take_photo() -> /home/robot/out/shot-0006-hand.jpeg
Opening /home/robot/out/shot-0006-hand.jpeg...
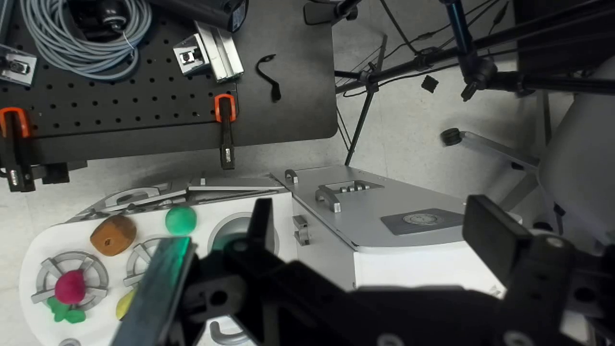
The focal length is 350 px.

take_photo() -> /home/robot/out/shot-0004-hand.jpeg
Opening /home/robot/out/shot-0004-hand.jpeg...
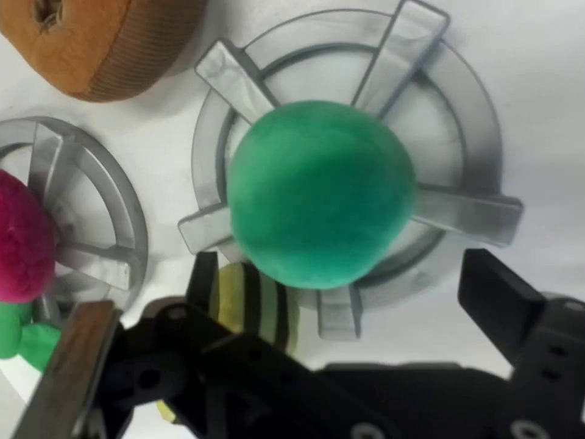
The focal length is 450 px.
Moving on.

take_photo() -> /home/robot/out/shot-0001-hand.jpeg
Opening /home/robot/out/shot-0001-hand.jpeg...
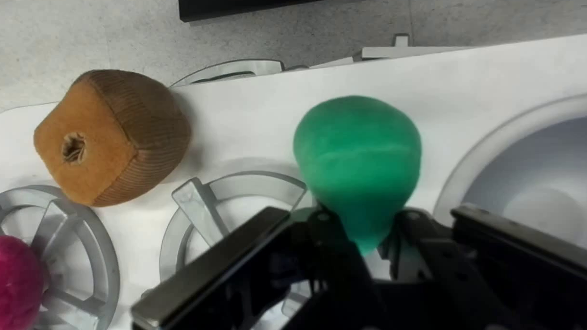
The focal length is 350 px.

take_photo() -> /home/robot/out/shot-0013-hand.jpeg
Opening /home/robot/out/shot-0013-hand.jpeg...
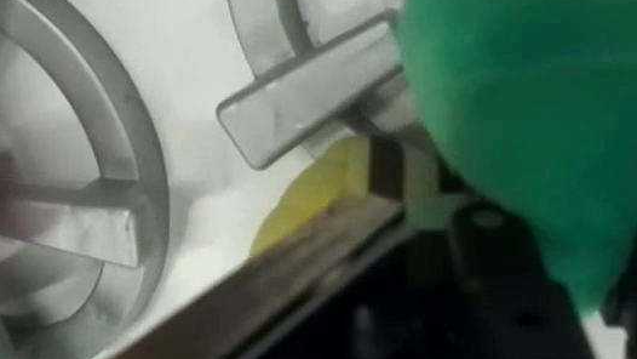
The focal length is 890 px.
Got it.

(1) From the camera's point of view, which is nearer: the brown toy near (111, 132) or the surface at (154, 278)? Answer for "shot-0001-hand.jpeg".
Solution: The brown toy near (111, 132)
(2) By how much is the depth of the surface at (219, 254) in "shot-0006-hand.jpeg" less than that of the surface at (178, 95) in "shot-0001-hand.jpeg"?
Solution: 5.0 inches
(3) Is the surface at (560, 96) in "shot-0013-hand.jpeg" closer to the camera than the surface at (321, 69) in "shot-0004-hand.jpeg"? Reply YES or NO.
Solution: YES
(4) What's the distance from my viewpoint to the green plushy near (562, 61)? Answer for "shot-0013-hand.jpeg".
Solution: 5.2 inches
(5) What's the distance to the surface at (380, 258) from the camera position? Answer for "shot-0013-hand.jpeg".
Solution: 4.7 inches
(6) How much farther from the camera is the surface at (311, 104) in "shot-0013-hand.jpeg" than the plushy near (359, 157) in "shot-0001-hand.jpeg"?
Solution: 3.3 inches
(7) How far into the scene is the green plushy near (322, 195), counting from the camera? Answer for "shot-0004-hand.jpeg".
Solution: 5.2 inches
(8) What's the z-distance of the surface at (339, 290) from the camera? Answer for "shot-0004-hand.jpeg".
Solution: 7.9 inches
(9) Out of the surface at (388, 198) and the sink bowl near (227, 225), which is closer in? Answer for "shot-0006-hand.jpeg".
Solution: The surface at (388, 198)
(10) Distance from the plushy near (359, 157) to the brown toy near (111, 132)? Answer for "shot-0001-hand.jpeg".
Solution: 5.2 inches
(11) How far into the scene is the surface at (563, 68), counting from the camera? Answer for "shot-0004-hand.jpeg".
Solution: 6.7 inches
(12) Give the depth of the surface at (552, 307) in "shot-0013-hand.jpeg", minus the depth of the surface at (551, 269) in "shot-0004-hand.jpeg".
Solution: -3.5 inches
